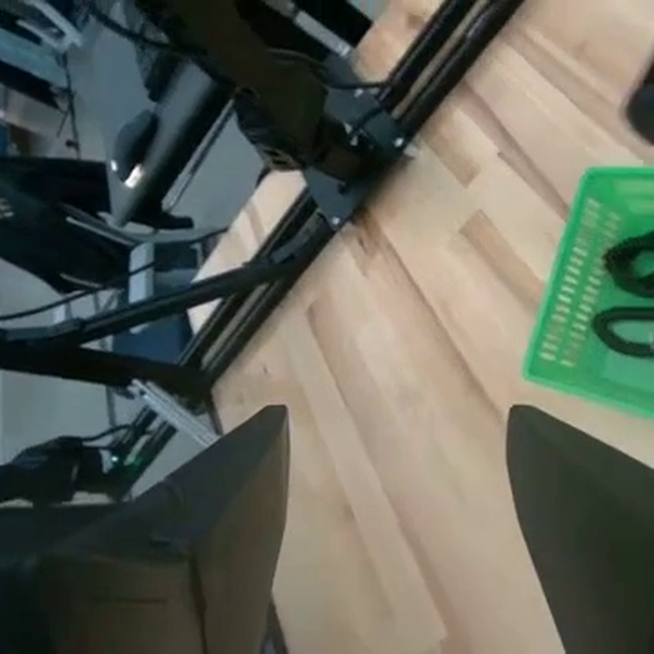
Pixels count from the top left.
Depth-wise, along the approach, the green basket at [633, 200] lies in front of the fingers by 32 cm.
The left-right offset of the green basket at [633, 200] with respect to the end effector is 19 cm to the right.
